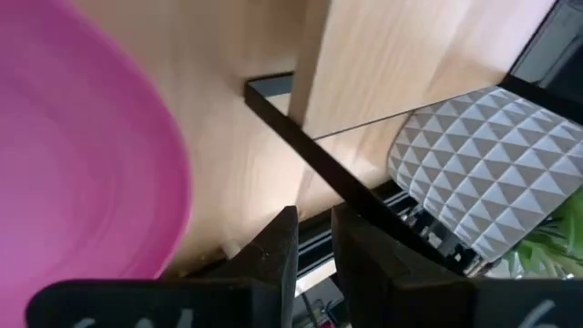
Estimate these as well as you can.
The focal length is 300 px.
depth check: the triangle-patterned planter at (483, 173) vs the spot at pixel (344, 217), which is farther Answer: triangle-patterned planter at (483, 173)
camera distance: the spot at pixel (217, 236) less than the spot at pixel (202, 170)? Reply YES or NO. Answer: NO
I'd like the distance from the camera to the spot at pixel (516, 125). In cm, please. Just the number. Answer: 22.9
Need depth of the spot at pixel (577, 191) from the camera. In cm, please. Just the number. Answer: 20.2
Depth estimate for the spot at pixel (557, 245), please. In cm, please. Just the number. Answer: 21.7
